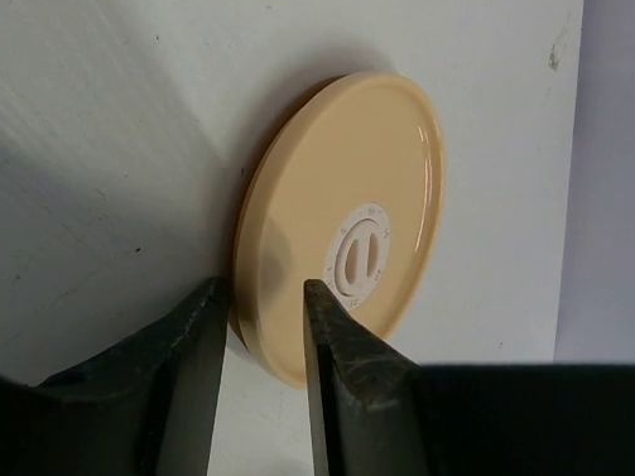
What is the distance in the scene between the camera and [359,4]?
164 millimetres

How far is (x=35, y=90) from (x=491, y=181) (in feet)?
0.925

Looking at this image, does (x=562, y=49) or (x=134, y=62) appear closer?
(x=134, y=62)

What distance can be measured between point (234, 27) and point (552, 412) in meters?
0.120

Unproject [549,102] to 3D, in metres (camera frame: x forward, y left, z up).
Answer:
(0.372, -0.169, 0.099)

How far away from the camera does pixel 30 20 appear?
8.8cm

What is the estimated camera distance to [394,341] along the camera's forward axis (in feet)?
0.895

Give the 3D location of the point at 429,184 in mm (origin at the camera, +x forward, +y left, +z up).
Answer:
(212, -47, 22)

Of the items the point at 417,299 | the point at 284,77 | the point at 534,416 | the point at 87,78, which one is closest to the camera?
the point at 534,416

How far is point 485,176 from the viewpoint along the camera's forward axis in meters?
0.310

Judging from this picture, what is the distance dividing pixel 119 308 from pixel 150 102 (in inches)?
2.04

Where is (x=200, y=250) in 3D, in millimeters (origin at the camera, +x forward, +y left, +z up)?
(139, 34, -4)

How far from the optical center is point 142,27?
4.18 inches

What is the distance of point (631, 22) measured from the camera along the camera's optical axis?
0.367 metres

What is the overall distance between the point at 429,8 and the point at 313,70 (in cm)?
7.6

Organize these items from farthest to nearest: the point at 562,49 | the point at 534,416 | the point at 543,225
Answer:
1. the point at 543,225
2. the point at 562,49
3. the point at 534,416

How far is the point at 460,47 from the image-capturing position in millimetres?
232

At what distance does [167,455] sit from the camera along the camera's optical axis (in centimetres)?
7.3

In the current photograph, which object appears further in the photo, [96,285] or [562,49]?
[562,49]

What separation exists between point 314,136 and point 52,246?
0.252ft

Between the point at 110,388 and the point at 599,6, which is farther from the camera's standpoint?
the point at 599,6

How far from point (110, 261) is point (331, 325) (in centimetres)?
5.6

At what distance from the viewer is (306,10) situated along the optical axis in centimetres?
14.6
